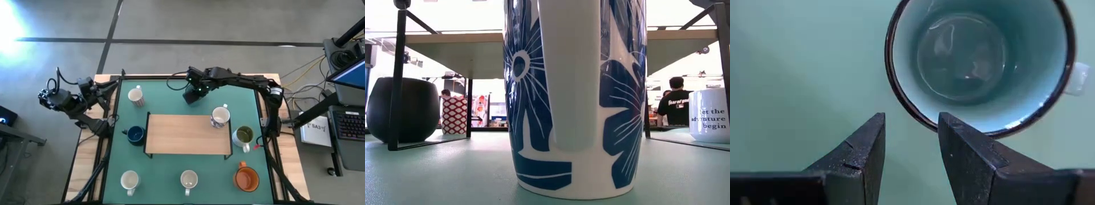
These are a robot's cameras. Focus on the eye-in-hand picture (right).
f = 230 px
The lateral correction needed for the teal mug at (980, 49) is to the right.
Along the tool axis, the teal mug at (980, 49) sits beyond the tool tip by 11.4 cm.
